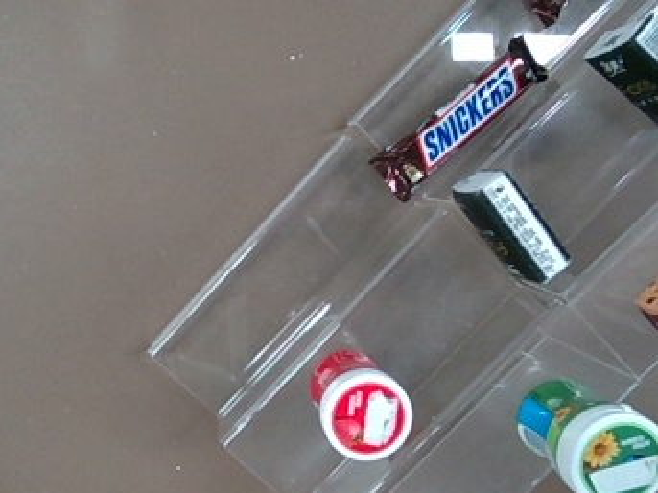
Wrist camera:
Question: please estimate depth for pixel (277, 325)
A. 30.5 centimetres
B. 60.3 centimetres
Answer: B

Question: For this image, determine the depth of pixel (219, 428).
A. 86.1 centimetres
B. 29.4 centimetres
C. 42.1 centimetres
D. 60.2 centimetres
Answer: D

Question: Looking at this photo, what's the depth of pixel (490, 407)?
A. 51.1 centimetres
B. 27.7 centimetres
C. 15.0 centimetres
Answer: A

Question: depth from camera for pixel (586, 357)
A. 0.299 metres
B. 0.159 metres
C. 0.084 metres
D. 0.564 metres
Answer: D

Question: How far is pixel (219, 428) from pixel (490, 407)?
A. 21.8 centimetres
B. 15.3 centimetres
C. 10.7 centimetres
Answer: A

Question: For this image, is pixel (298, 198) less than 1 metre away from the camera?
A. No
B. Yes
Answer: B

